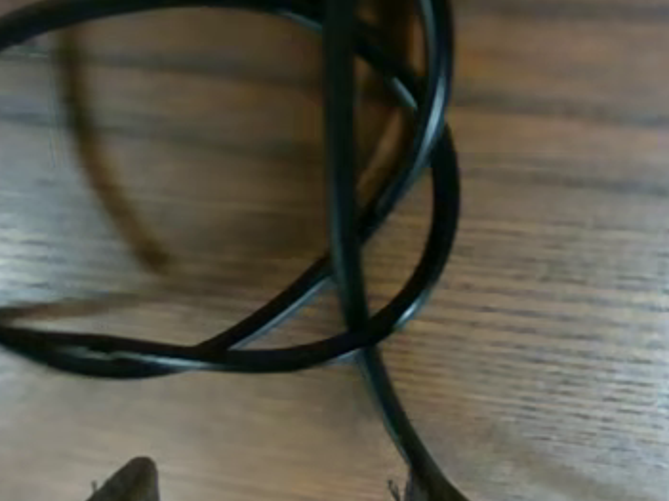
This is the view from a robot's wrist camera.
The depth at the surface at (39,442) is 126 millimeters.
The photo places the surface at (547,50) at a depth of 76 millimeters.
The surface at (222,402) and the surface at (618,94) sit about 80 millimeters from each other.
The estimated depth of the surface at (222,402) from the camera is 112 millimeters.
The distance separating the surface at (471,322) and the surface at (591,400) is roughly 23 millimeters.
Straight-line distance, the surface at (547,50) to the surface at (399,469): 74 millimeters.
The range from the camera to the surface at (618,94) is 78 millimeters.
